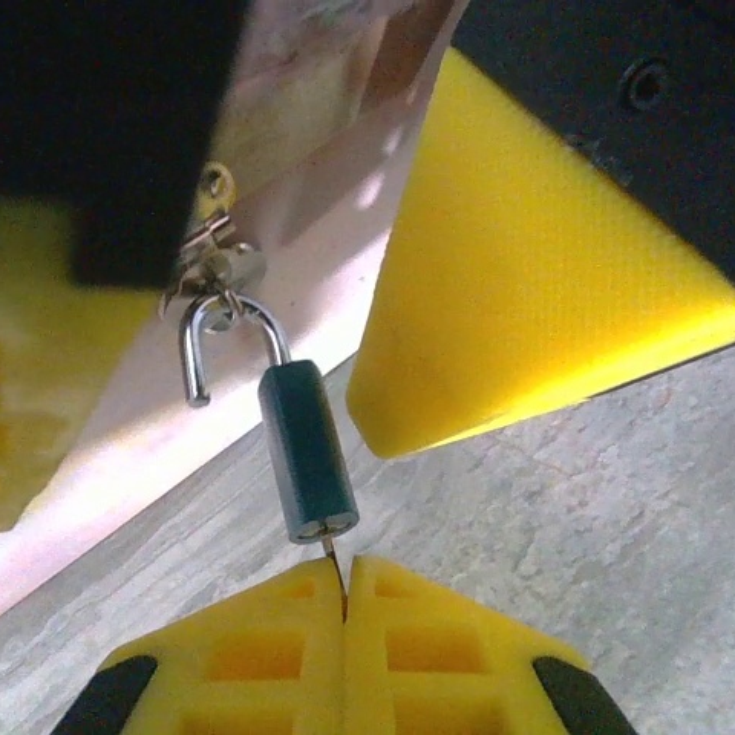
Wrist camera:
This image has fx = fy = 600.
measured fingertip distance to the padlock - 0.6 inches.
